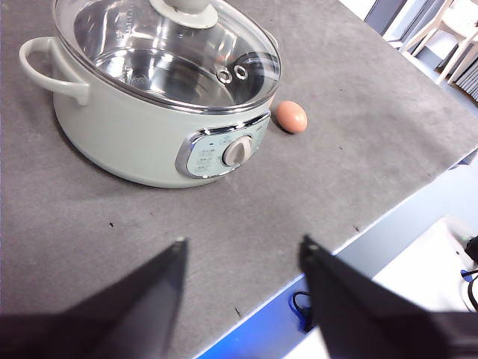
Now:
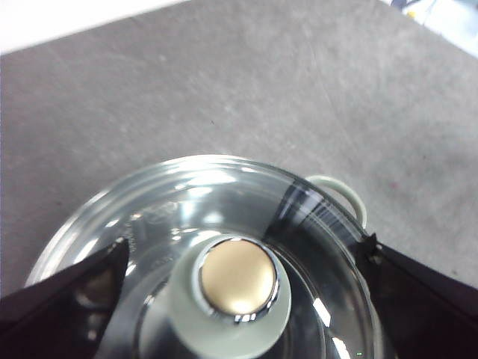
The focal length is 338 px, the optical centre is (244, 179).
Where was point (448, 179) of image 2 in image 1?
[354, 105]
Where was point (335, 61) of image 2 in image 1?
[293, 22]
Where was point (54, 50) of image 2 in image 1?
out of view
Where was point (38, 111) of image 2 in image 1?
out of view
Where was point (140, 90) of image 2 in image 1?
out of view
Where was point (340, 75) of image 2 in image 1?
[294, 30]
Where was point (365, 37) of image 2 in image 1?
[320, 16]
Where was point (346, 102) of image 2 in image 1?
[294, 45]
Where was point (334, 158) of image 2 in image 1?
hidden
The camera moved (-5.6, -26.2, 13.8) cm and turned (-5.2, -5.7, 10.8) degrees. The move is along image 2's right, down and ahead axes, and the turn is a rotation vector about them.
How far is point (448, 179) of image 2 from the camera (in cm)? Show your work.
Match in image 1: (354, 105)
Lens distortion: small
With the camera's turn undone = (354, 105) rotated by (5.2, 5.7, -10.8) degrees = (376, 45)
Disparity in y = 45 - 179 = -134 px
Pixels from centre = 45 - 179 = -134 px
Depth = (focal length · move down - pixels from centre · move ahead) / disparity = (338 · (-26.2) - (-134) · 13.8) / (-134) = (-8855.6 - (-1849.2)) / (-134) = -7006.4 / (-134) = 52.3 cm
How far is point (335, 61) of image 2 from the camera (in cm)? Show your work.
Match in image 1: (293, 22)
Lens distortion: small
With the camera's turn undone = (293, 22) rotated by (5.2, 5.7, -10.8) degrees = (295, -30)
Disparity in y = -30 - 61 = -91 px
Pixels from centre = -30 - 179 = -209 px
Depth = (focal length · move down - pixels from centre · move ahead) / disparity = (338 · (-26.2) - (-209) · 13.8) / (-91) = (-8855.6 - (-2884.2)) / (-91) = -5971.4 / (-91) = 65.6 cm
